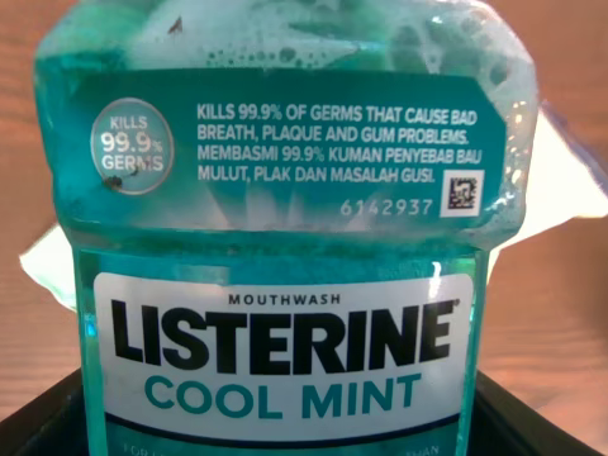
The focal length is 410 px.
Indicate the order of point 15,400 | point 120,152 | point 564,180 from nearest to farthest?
1. point 120,152
2. point 15,400
3. point 564,180

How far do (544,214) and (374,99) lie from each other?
314mm

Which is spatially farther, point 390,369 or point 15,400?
point 15,400

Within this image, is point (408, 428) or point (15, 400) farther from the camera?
point (15, 400)

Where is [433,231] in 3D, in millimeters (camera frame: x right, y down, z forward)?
(18, 0, 60)

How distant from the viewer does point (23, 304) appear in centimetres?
22.5

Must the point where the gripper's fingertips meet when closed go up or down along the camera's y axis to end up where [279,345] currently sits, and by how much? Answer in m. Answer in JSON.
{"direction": "up", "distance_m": 0.018}

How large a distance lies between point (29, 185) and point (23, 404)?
0.128 m

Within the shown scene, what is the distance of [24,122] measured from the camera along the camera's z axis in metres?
0.236

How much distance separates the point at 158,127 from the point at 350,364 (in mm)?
42

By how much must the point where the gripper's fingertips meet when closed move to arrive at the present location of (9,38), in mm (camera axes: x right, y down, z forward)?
(-174, -152, 144)

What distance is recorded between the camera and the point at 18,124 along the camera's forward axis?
0.235 m

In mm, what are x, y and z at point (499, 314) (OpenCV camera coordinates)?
(137, 61, 302)

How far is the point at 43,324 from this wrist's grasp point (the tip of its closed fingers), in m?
0.196

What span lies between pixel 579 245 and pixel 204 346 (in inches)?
13.66

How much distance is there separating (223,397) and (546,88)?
0.366m

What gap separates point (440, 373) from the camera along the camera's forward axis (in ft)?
0.209

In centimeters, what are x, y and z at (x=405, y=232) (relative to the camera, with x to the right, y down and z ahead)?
(1.4, 0.1, 5.9)

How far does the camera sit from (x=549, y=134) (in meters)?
0.330

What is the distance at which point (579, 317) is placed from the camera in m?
0.318

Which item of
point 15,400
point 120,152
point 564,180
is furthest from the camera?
point 564,180

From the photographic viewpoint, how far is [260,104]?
54 mm

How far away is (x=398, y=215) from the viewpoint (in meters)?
0.058

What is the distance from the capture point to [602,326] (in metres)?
0.322

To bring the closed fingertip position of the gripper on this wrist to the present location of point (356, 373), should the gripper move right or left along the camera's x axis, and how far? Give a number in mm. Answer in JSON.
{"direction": "right", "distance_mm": 17}

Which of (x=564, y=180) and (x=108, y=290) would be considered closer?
(x=108, y=290)

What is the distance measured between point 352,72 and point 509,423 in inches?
2.28
